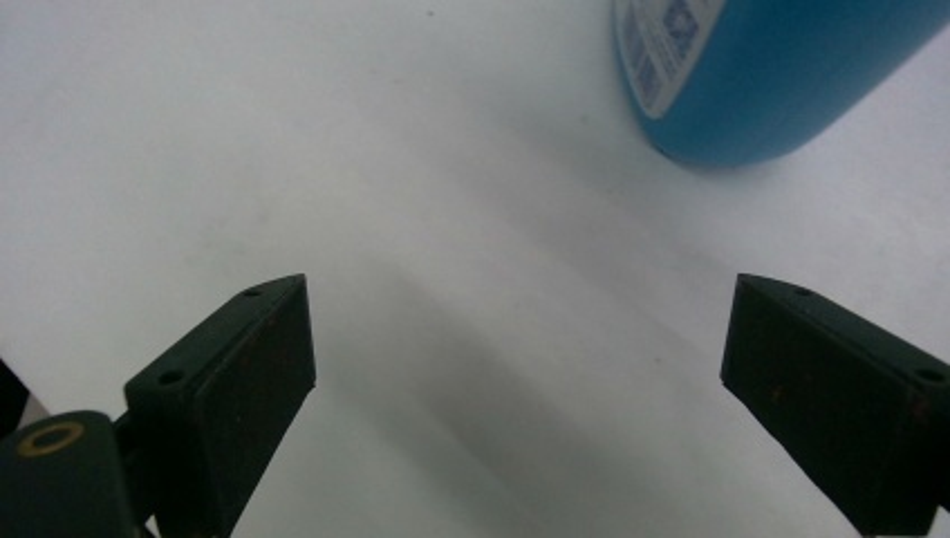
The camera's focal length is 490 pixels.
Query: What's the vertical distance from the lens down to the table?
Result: About 13.2 cm
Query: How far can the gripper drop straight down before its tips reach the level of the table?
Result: About 2.0 cm
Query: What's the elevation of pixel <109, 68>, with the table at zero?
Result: About 0.0 cm
